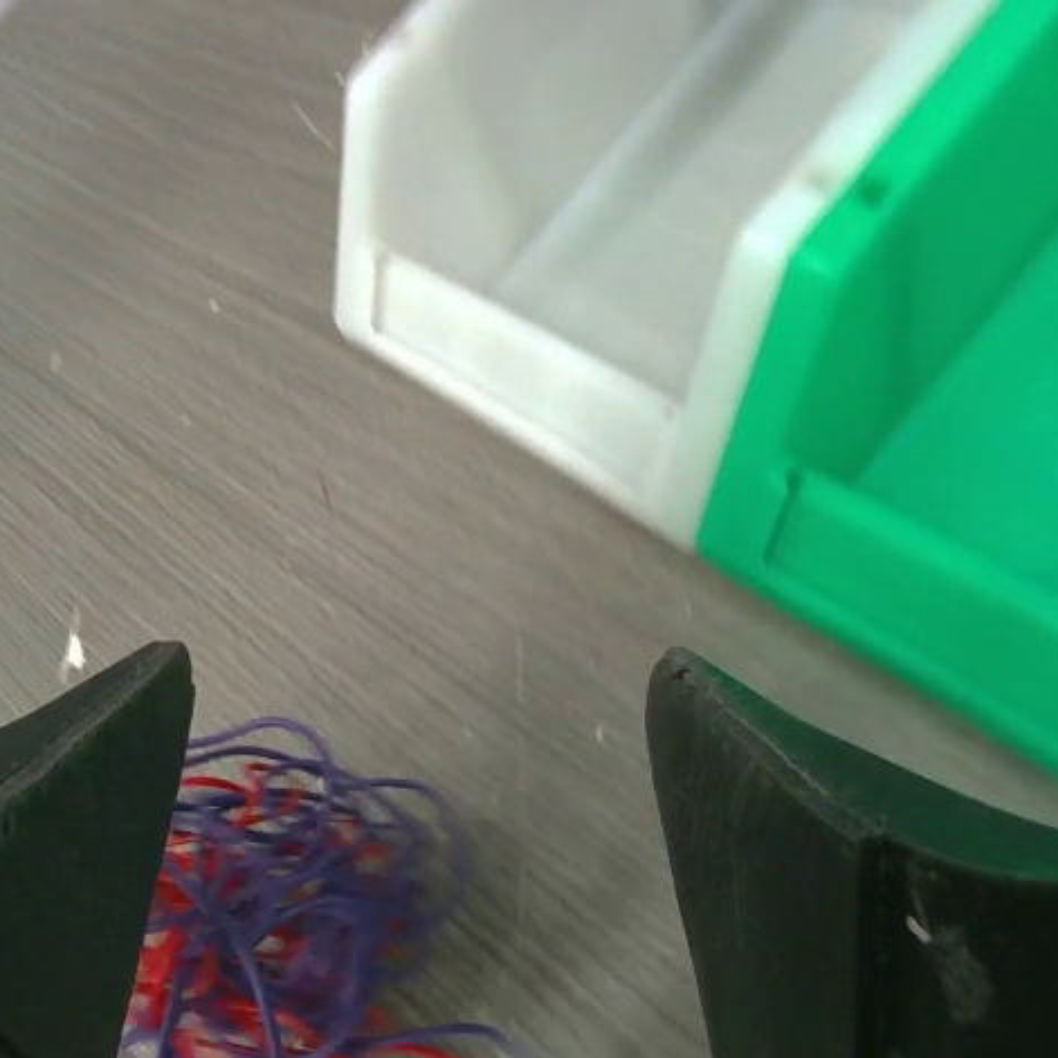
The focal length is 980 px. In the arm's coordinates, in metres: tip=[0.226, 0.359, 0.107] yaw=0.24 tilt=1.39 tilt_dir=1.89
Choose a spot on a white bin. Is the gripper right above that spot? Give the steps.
White bin: at (605, 147)
Spot straight below the gripper: (570, 805)
Error right in the image ≈ 0.030 m
Error up in the image ≈ 0.191 m
Image right, in the arm's axes = (cos(yaw), sin(yaw)) = (cos(0.24), sin(0.24)) = (0.971, 0.238)
Image up, in the arm's axes = (-sin(yaw), cos(yaw)) = (-0.238, 0.971)
Move = error right × image right + error up × image up = 0.030 × (0.971, 0.238) + 0.191 × (-0.238, 0.971) = (-0.016, 0.193) m
New position = tip + move = (0.226, 0.359) + (-0.016, 0.193) = (0.210, 0.552) m
Distance to move = √((-0.016)² + 0.193²) = 0.194 m
Lined up (within 0.02 m)? 0.194 ≥ 0.02, so no
